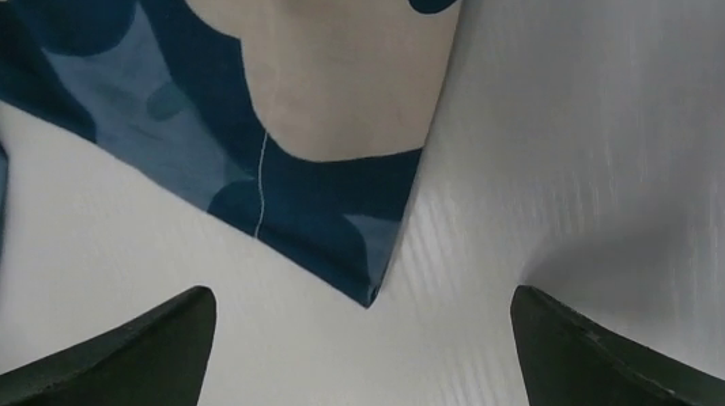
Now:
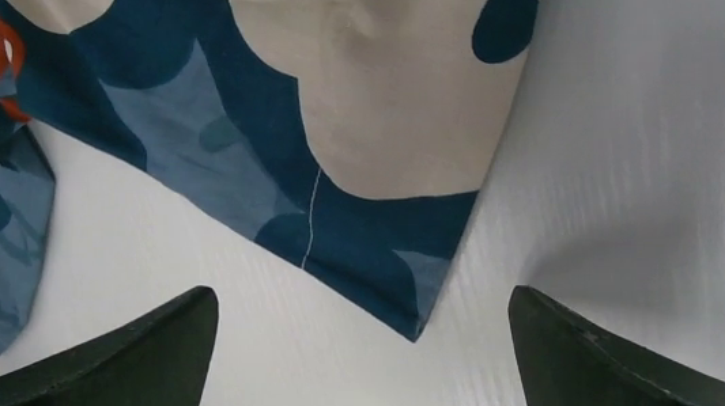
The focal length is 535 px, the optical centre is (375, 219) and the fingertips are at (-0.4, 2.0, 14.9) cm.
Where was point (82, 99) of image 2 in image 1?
[25, 69]
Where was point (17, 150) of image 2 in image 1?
out of view
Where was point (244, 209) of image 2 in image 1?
[195, 179]
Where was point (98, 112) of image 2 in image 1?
[43, 82]
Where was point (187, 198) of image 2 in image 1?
[139, 171]
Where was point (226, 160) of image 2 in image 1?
[174, 128]
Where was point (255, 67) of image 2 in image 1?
[197, 29]
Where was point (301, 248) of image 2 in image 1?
[253, 216]
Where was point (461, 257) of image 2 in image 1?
[411, 220]
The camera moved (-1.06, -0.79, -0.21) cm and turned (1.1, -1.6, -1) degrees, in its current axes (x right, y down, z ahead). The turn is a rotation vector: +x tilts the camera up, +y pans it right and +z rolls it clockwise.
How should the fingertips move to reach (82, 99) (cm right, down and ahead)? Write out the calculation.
Same point in image 1: (25, 69)
Lens distortion: small
Without the rotation = (25, 69) rotated by (-1.1, 1.6, 1) degrees = (50, 77)
Shift in x = 50 - 82 = -32 px
Pixels from centre = 50 - 375 = -325 px
Depth = (focal length × move right - pixels from centre × move ahead) / shift = (535 × (-1.06) - (-325) × (-0.21)) / (-32) = (-567.1 - 68.25) / (-32) = -635.35 / (-32) = 19.9 cm
Right of the camera ≈ -11.1 cm
Down from the camera ≈ -4.5 cm
From the fingertips = (right, down, depth) - fingertips = (-11.1, -4.5, 19.9) - (-0.4, 2.0, 14.9) = (-10.7, -6.5, 5.0) cm
Would closing now pinch that exact spot? no
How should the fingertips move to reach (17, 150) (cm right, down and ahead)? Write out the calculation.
Same point in image 1: out of view, so can't triangulate
Estimated depth ≈ 25.0 cm
Right of the camera ≈ -17.0 cm
Down from the camera ≈ -3.3 cm
From the fingertips = (right, down, depth) - fingertips = (-17.0, -3.3, 25.0) - (-0.4, 2.0, 14.9) = (-16.6, -5.3, 10.1) cm
Would closing now pinch that exact spot? no
